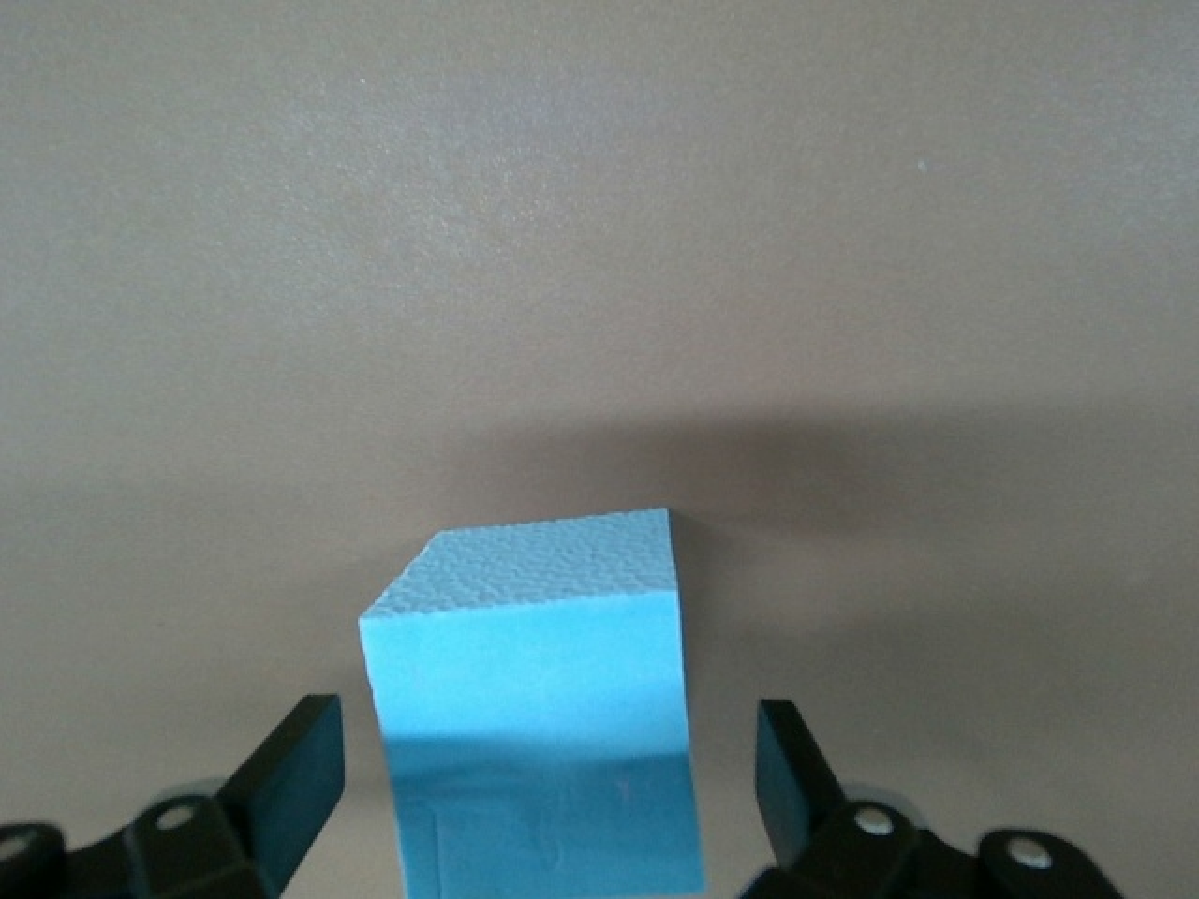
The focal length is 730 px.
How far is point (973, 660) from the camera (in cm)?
18.8
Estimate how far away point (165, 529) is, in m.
0.191
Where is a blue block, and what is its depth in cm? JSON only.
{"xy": [534, 751], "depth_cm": 12.7}
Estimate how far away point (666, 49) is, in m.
0.166
